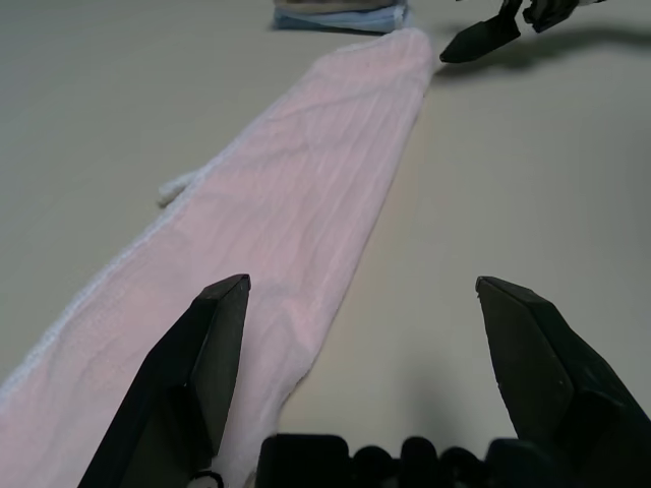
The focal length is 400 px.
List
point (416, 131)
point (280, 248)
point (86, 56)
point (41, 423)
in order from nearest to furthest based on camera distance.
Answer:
point (41, 423) < point (280, 248) < point (416, 131) < point (86, 56)

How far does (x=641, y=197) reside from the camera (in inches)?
9.65

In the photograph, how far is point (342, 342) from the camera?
0.19 meters

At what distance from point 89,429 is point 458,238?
7.81 inches

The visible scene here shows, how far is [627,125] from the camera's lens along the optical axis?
300 millimetres

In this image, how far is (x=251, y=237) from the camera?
0.22 metres

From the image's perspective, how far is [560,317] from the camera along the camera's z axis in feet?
0.30

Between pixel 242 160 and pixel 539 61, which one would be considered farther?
pixel 539 61

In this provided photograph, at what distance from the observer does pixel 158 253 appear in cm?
21.1

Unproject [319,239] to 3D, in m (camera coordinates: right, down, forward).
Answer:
(-0.003, -0.005, 0.221)

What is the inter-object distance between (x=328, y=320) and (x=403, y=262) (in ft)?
0.19

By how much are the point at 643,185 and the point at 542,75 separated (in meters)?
0.16

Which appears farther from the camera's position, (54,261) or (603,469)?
(54,261)

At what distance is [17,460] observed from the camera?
5.58 inches

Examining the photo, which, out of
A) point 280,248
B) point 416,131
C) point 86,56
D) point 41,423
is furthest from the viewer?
point 86,56

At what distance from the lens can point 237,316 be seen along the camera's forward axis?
11.1cm

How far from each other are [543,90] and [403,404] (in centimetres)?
30.9

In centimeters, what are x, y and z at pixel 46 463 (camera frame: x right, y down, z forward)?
(-9.8, 7.5, 14.1)

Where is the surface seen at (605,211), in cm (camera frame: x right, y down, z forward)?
(16.8, -2.3, 23.9)

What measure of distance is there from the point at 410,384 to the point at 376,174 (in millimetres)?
137

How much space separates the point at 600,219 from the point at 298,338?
0.628ft

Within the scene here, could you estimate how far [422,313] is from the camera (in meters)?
0.20
